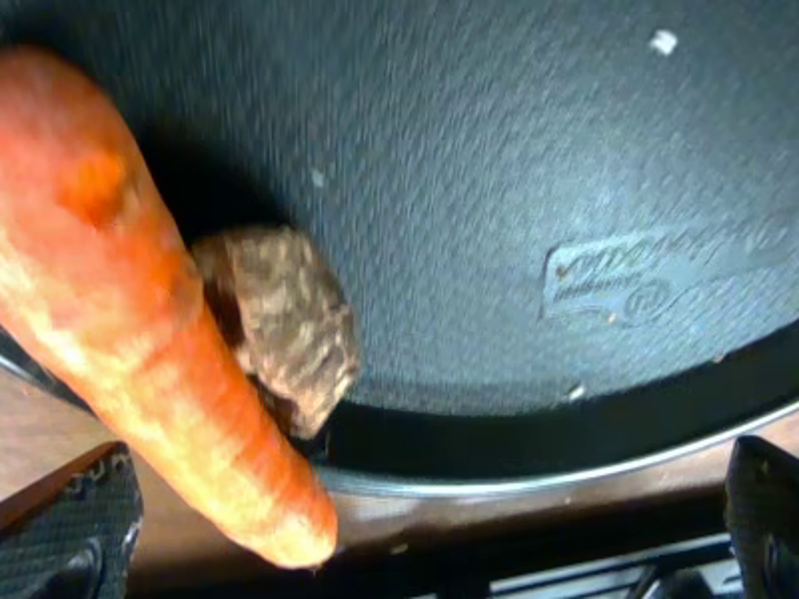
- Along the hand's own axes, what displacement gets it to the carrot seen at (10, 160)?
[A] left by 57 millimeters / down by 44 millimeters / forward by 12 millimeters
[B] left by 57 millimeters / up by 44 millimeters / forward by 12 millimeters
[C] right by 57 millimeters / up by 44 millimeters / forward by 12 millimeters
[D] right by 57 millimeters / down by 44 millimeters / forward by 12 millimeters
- [B] left by 57 millimeters / up by 44 millimeters / forward by 12 millimeters
